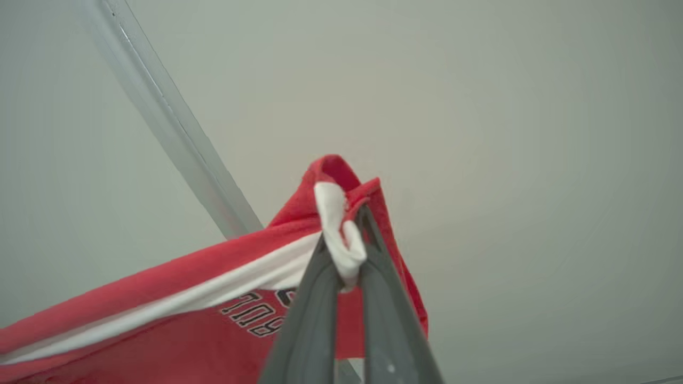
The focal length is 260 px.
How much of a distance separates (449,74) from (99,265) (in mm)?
734

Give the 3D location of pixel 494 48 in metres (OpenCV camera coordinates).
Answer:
(0.178, -0.167, 0.304)

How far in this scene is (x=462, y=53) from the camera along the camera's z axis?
12.27 inches

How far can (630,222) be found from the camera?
0.345m

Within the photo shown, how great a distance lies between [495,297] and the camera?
42.2 centimetres

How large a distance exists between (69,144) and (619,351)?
1.003m

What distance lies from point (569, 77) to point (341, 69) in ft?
0.888

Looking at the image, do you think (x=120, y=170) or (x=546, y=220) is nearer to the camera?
(x=546, y=220)

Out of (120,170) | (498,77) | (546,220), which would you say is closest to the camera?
(498,77)

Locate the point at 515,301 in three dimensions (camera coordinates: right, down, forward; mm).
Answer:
(278, 177, 419)

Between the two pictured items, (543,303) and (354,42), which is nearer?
(354,42)

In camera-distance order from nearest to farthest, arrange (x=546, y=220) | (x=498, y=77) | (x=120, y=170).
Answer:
(x=498, y=77) → (x=546, y=220) → (x=120, y=170)

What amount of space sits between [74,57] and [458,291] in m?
0.699

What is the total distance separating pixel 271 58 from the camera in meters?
0.347

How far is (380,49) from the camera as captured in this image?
0.324 meters

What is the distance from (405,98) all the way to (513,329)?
42.3cm

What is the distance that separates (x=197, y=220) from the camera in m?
0.452

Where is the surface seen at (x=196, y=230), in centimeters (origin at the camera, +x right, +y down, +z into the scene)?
(-25.6, 7.0, 46.1)

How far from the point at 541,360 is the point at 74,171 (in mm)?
896

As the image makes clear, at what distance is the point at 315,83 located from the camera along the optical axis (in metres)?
0.350

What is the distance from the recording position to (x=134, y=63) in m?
0.374

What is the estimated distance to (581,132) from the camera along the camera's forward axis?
1.045ft

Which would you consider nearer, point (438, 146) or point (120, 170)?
point (438, 146)
